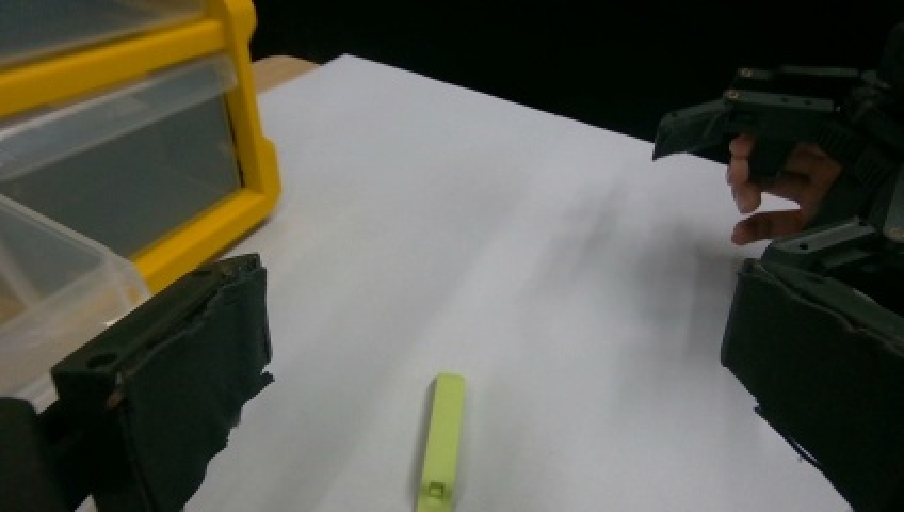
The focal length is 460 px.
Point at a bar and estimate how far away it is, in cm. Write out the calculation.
Location: (444, 440)
Opposite edges: (425, 440), (459, 445)
Span in the image = √((459 - 425)² + (445 - 440)²) = 34 px
Actual span ≈ 1.4 cm
Distance = focal length × actual span / span in the image = 460 × 1.4 / 34 = 18.9 cm
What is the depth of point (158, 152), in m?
0.212
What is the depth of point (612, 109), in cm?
54.3
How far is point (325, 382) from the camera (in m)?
0.214
